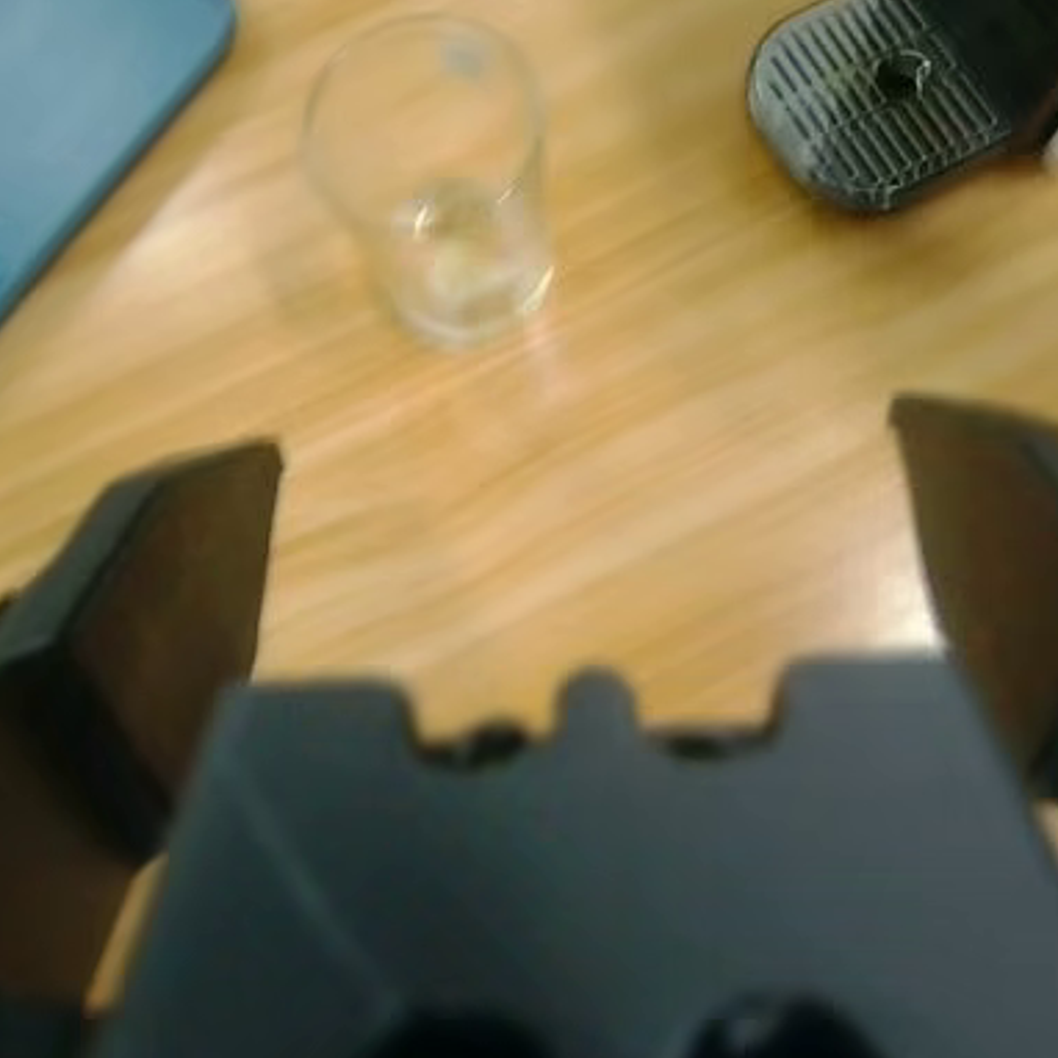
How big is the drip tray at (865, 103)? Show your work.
Physical size ~ 8.4 cm
Edges: (797, 15), (930, 185)
Size in the image = sqrt((930 - 797)**2 + (185 - 15)**2) = 216 px
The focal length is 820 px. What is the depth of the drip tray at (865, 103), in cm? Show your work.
Depth = focal length * physical size / size in the image = 820 * 8.4 / 216 = 31.9 cm
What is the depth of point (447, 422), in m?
0.308
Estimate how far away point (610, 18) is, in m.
0.344
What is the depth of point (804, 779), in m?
0.050
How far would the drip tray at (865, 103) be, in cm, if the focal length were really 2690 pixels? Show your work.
Depth = focal length * physical size / size in the image = 2690 * 8.4 / 216 = 104.6 cm
